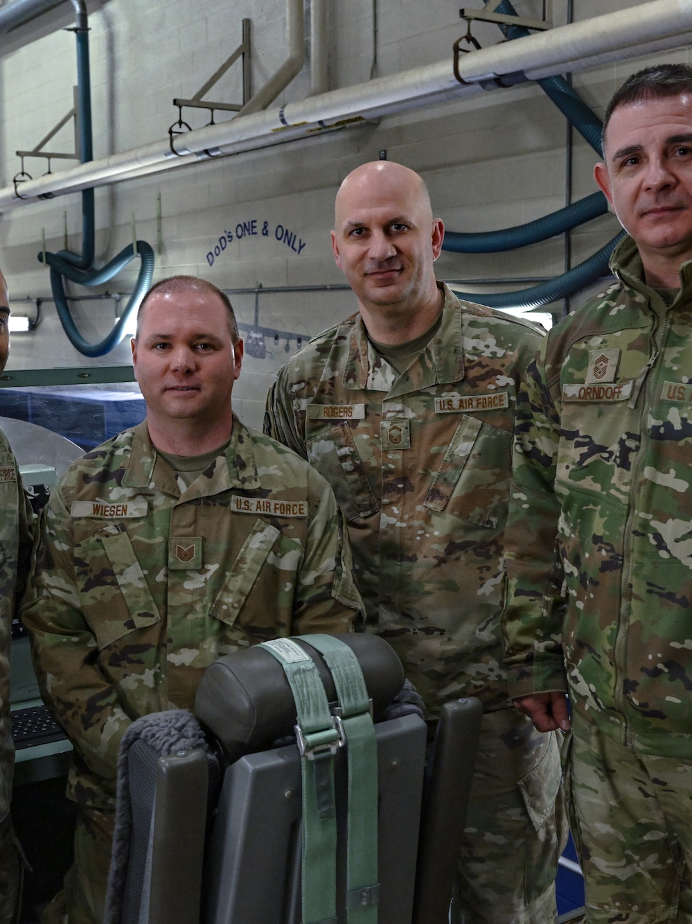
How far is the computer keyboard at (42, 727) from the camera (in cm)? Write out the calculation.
Edge pixels: (13, 742), (63, 730)
Actual size ≈ 10.8 cm
Apparent size = √((63 − 13)² + (742 − 730)²) = 51 px
Focal length ≈ 1010 px
Distance from the camera = focal length × actual size / apparent size = 1010 × 10.8 / 51 = 213.9 cm
